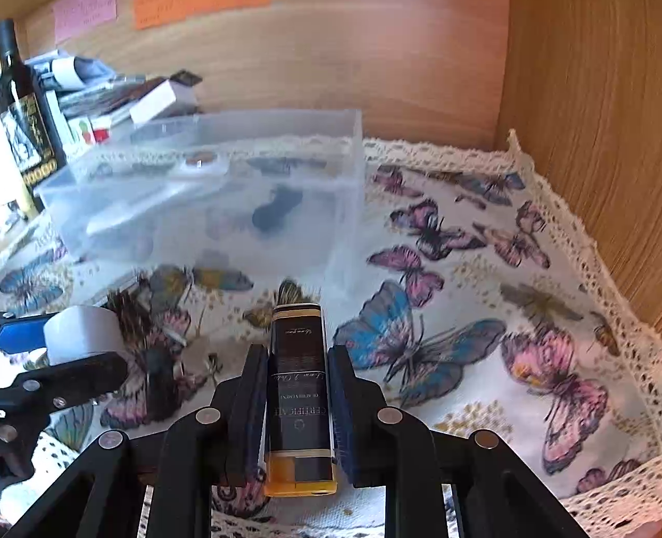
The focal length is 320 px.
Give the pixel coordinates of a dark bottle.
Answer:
(21,106)

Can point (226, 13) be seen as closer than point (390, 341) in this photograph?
No

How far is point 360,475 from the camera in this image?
2.56 inches

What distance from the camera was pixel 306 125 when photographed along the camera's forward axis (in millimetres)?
289

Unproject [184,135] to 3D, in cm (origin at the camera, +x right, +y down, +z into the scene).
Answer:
(-16.6, -15.8, 32.1)

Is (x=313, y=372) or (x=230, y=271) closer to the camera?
(x=313, y=372)

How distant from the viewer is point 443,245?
24.0cm

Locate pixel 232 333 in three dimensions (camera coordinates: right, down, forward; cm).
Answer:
(-5.5, 3.7, 17.2)

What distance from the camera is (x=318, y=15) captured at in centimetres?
31.3

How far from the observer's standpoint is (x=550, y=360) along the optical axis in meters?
0.149

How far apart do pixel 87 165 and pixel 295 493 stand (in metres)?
0.313

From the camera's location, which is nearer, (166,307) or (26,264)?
(166,307)

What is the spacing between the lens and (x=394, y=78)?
1.194 ft

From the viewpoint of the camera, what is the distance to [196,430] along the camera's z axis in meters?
0.067

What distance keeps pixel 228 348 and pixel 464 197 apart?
25.7 cm

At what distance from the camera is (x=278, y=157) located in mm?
355

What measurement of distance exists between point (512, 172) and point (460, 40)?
0.611ft

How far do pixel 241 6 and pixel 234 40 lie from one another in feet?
0.172
